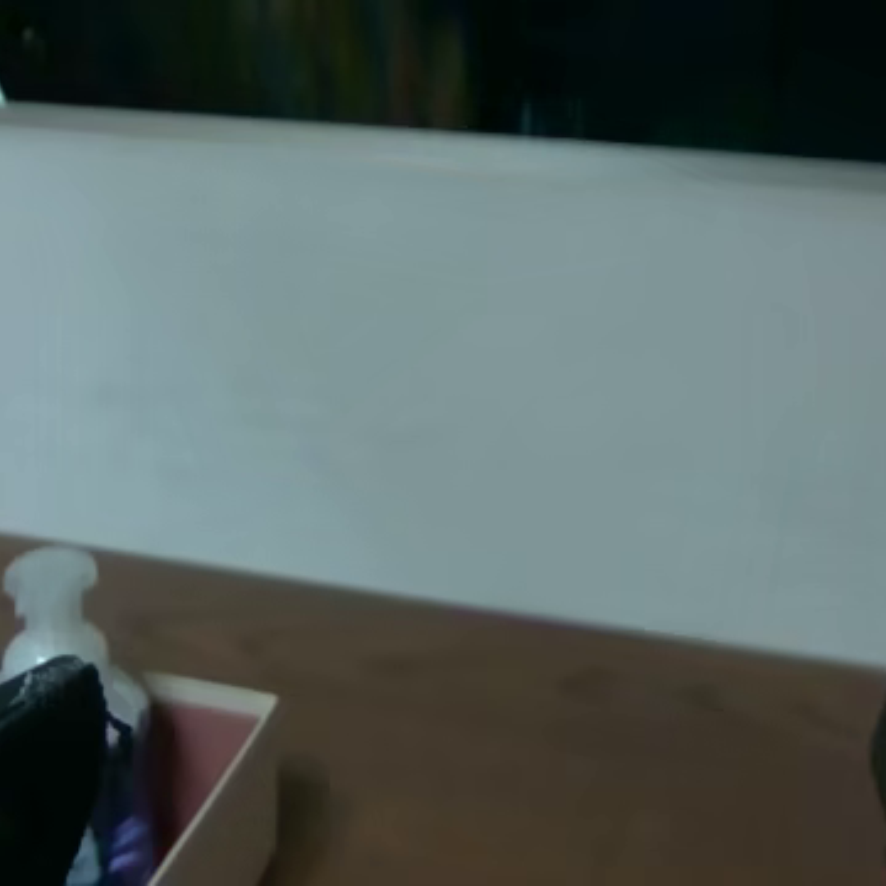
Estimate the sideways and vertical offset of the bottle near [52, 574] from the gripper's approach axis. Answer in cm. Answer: Left by 18.0 cm, down by 11.8 cm.
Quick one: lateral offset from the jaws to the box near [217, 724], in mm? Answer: Left by 128 mm.
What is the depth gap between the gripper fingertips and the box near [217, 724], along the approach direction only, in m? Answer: ~0.219 m.
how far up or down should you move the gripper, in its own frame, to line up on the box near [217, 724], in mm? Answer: Down by 213 mm.
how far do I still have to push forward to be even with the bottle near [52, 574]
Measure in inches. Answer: ~8.1 in.
